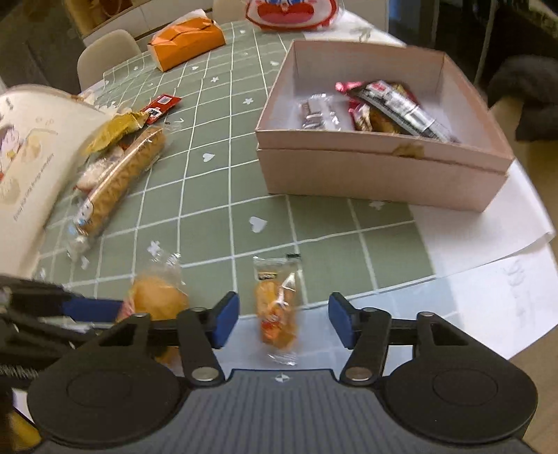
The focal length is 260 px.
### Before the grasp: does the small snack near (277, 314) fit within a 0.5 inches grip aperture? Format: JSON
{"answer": false}

